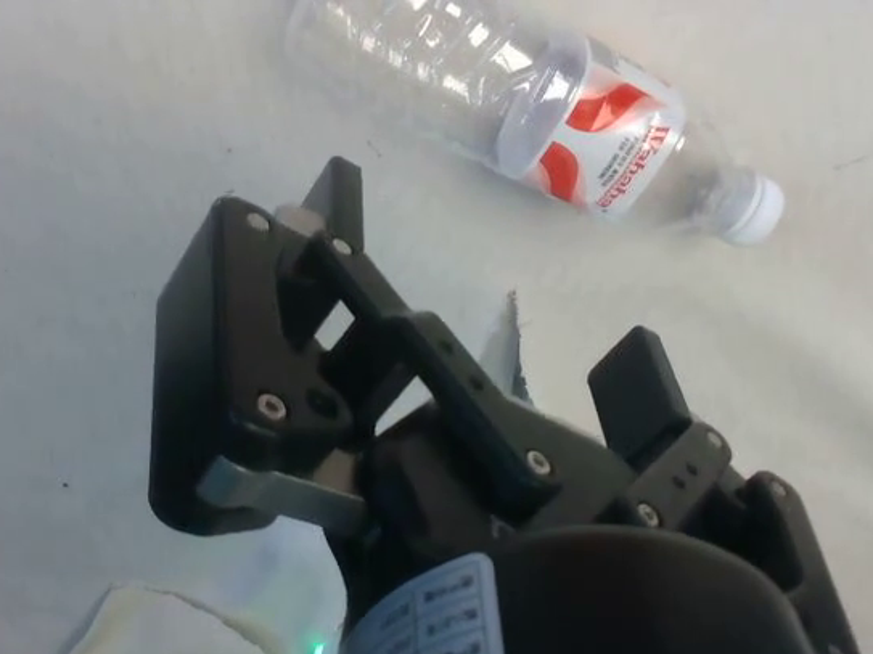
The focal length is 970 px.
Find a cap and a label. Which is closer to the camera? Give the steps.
Cap: at (759, 212), depth ≈ 43.2 cm
Label: at (624, 127), depth ≈ 39.0 cm
Comparison: 39.0 < 43.2
Closer: label
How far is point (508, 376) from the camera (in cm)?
53.5
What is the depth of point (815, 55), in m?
0.435
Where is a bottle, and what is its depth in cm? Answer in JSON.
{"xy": [534, 100], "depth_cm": 39.1}
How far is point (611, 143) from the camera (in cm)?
39.2
